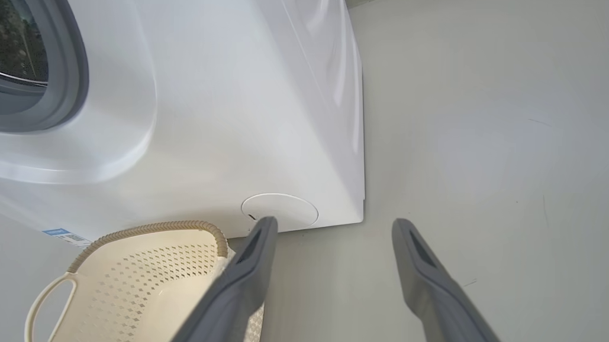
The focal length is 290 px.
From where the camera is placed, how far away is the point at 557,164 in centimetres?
35.7

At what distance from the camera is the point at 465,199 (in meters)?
0.383

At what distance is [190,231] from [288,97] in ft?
0.780

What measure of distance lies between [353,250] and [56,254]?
0.714m

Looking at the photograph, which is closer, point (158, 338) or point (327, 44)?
point (327, 44)

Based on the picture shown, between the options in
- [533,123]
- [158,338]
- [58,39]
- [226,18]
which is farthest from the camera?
[158,338]

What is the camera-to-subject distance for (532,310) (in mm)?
284

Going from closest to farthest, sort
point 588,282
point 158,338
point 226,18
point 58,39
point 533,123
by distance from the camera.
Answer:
point 226,18 → point 58,39 → point 588,282 → point 533,123 → point 158,338

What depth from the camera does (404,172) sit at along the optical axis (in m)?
0.447

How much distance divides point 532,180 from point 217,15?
16.20 inches

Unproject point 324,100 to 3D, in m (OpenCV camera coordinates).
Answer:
(0.020, -0.073, 0.299)

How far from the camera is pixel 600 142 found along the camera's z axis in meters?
0.348

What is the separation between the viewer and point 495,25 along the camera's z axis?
0.550 m

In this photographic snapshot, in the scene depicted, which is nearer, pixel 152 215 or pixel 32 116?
pixel 32 116

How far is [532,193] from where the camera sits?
351mm

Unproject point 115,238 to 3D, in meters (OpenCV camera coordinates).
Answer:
(-0.269, 0.097, 0.424)

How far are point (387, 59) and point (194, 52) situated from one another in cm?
51.0

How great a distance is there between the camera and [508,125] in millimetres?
418

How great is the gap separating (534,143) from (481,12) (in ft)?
1.202

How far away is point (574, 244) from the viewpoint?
300 mm

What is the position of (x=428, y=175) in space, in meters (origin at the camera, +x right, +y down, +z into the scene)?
(0.188, 0.006, 0.426)

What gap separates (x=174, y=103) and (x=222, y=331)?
22.9 centimetres
